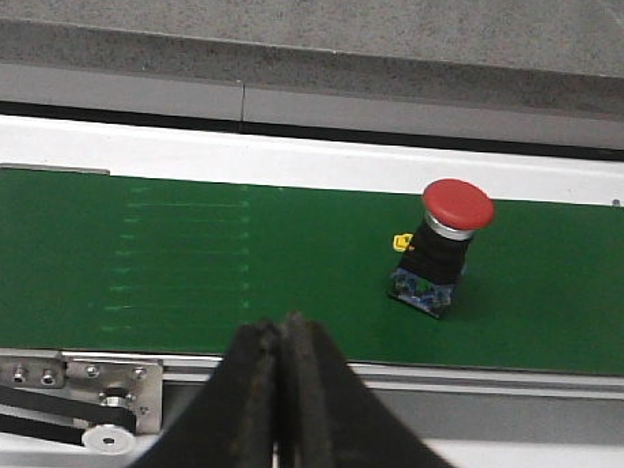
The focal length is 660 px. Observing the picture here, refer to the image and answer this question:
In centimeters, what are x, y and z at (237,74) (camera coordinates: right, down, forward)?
(-6.7, -14.2, 58.7)

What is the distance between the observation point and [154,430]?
15.45 inches

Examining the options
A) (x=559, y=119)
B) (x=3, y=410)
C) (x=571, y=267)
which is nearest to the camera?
(x=3, y=410)

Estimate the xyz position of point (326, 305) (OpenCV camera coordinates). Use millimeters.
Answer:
(9, 42, 394)

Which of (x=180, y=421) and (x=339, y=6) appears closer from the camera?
(x=180, y=421)

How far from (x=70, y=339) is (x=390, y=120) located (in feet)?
1.27

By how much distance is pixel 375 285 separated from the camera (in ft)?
1.35

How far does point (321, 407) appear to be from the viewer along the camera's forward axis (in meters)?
0.09

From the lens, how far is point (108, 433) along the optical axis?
0.35 m

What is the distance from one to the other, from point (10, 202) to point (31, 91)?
21.4 cm

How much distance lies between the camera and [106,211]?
42.7cm

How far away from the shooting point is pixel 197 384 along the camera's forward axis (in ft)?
1.27

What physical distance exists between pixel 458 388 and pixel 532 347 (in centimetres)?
4.8

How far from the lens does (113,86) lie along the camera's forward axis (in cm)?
59.3

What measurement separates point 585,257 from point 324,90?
0.886ft

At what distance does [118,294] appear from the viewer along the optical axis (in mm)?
378

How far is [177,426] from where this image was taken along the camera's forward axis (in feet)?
0.27

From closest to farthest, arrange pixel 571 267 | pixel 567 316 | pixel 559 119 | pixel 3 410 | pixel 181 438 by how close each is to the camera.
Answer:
pixel 181 438, pixel 3 410, pixel 567 316, pixel 571 267, pixel 559 119

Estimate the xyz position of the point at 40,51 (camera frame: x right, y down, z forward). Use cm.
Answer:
(-23.4, -15.7, 56.0)

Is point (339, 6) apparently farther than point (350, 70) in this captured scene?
Yes

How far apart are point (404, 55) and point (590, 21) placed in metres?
0.23

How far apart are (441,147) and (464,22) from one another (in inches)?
4.85

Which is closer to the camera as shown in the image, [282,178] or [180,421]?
[180,421]
